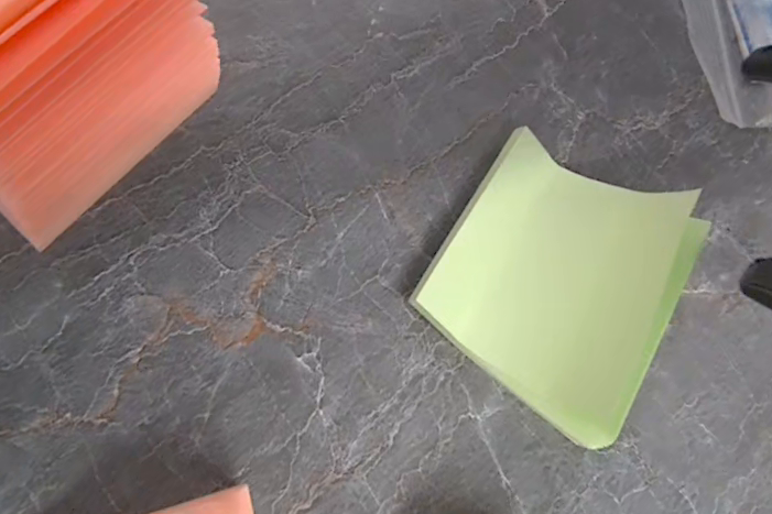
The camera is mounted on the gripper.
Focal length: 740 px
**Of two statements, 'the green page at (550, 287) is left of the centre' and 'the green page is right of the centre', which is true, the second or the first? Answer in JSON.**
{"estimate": "the second"}

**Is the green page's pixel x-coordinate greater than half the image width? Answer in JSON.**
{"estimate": "yes"}

